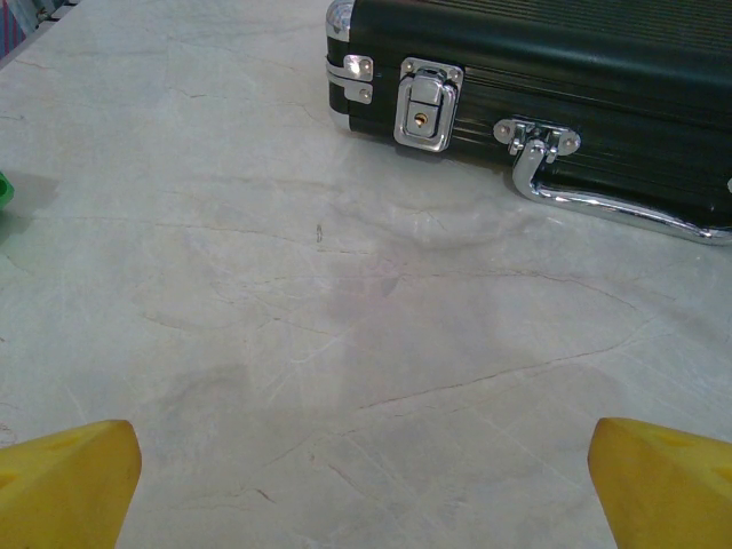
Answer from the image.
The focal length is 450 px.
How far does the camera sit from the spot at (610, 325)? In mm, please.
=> Roughly 173 millimetres
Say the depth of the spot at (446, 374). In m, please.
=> Roughly 0.160 metres
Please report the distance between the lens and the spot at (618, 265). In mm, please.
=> Roughly 192 millimetres
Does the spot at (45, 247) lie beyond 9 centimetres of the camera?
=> Yes
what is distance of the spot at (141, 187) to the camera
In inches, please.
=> Roughly 8.6 inches
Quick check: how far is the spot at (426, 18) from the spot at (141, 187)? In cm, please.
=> Roughly 15.1 centimetres
